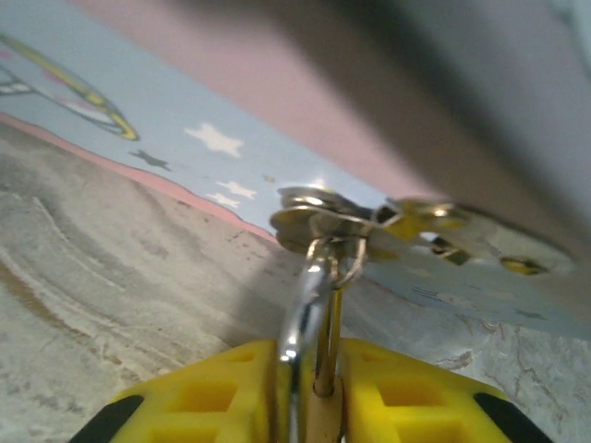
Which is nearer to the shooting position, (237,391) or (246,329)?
(237,391)

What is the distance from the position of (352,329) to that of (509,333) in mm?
97

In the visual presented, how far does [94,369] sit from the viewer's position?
0.074 metres

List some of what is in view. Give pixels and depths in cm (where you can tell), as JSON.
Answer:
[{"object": "small brass padlock", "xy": [320, 410], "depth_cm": 7.4}, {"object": "pastel tin", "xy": [138, 101]}]

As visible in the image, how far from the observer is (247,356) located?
8.0 centimetres

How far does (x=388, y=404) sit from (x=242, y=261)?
4.7 cm

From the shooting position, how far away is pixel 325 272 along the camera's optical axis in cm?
6.5

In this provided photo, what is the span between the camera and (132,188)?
0.255 feet

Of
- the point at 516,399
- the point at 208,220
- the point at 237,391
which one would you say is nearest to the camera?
the point at 237,391

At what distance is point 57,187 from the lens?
0.230ft

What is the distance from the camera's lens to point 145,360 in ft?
0.260

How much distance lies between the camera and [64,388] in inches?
2.78

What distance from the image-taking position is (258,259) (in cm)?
9.6

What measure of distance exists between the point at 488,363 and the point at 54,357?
164mm

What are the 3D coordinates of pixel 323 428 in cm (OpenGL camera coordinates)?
(0.6, -4.4, -7.6)

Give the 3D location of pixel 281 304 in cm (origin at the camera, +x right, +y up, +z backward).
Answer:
(-0.3, -2.3, -10.0)
